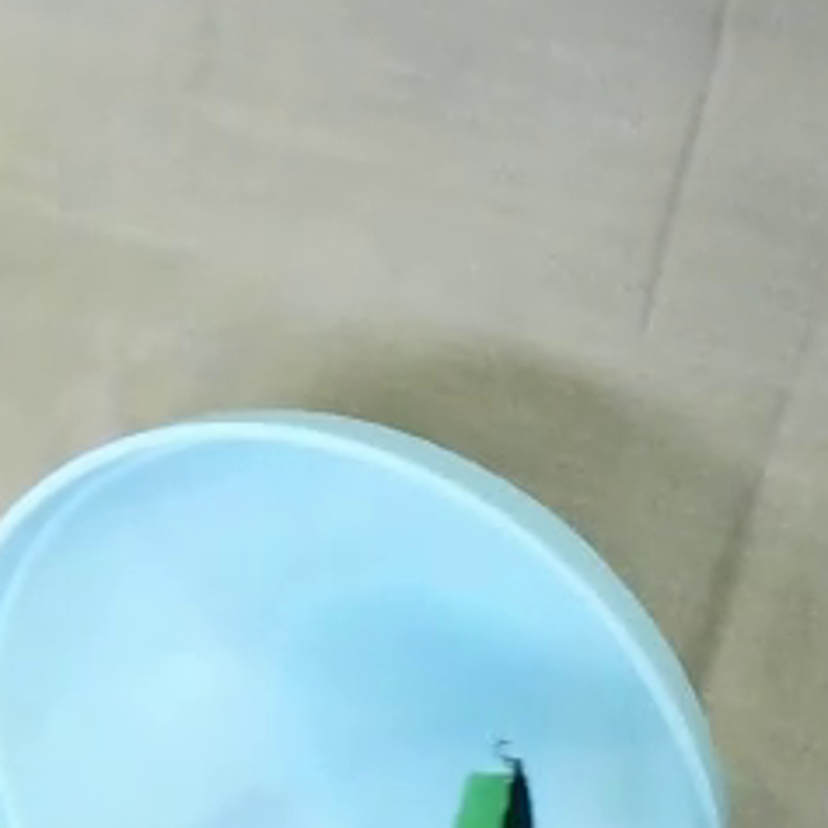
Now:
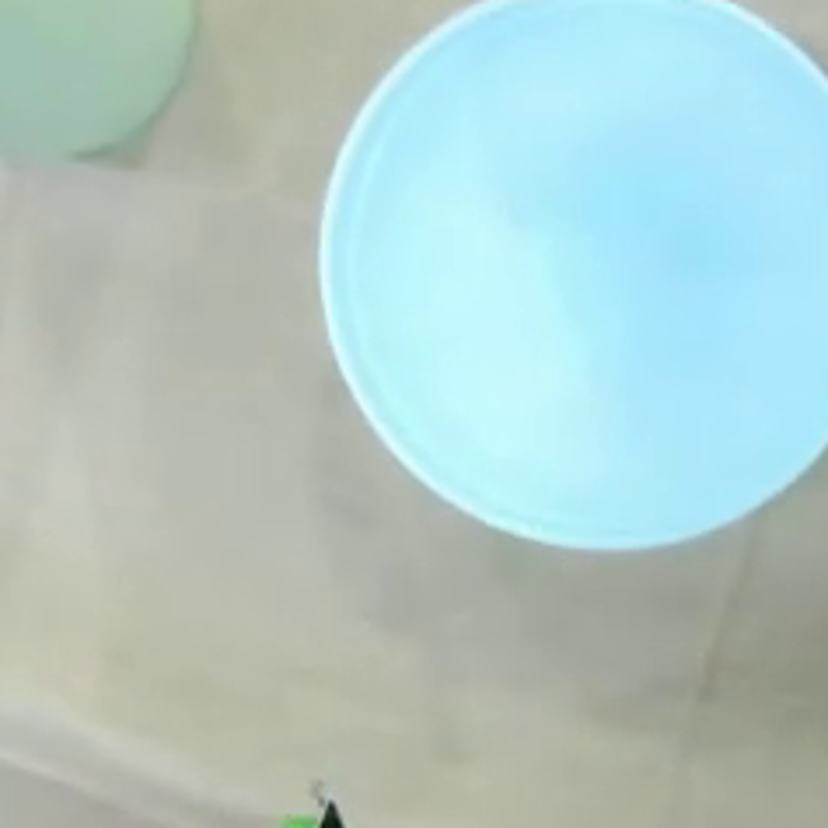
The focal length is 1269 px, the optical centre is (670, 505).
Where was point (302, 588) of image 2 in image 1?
out of view
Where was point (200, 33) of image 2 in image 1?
out of view
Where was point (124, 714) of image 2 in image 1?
out of view
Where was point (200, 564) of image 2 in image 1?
out of view
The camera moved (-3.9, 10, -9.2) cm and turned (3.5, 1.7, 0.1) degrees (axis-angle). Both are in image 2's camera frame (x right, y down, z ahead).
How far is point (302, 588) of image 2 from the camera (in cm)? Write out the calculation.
Same point in image 1: out of view, so can't triangulate
Estimated depth ≈ 31.2 cm
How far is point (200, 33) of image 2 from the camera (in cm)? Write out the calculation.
Same point in image 1: out of view, so can't triangulate
Estimated depth ≈ 29.1 cm
